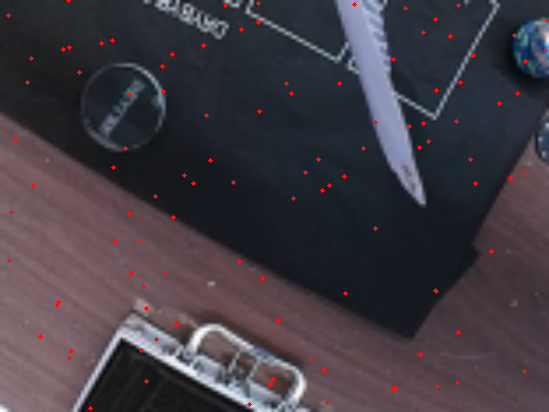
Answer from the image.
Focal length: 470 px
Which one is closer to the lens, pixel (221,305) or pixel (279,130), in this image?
Pixel (279,130).
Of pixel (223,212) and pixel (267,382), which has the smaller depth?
Pixel (223,212).
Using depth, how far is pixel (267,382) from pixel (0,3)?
37.3 centimetres.
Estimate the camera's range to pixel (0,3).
28.4 centimetres.
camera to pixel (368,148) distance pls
31.0 centimetres.
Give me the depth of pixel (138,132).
31.2 centimetres.
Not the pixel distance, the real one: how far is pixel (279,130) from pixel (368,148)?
6.2 centimetres.
